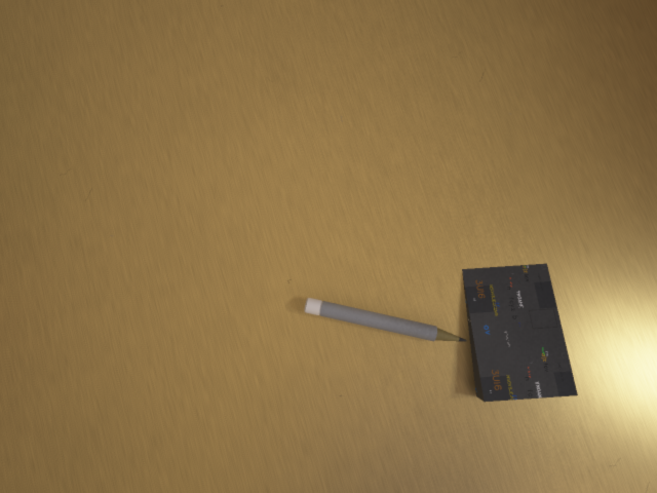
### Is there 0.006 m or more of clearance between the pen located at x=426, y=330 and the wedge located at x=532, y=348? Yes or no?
no

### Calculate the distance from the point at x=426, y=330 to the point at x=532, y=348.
0.069 m

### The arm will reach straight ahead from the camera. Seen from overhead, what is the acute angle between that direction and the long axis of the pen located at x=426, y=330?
74 degrees

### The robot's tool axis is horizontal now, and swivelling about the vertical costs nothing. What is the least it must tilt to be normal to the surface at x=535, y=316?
81 degrees

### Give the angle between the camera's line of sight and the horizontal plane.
82 degrees

